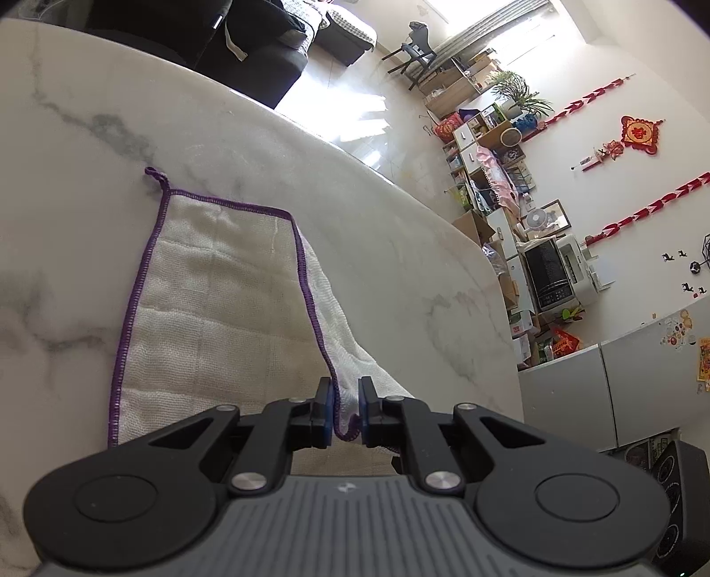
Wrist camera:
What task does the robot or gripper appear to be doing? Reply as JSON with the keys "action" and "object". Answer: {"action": "folding or picking up", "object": "cloth"}
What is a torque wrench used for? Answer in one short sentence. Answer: It tightens nuts and bolts to a set torque.
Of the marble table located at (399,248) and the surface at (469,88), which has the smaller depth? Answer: the marble table located at (399,248)
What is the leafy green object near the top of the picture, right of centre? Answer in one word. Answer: Plant
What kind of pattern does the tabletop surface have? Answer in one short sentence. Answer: It has grey, marble-like veins on a pale background.
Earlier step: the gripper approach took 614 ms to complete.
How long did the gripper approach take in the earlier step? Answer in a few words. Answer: It took 614 ms.
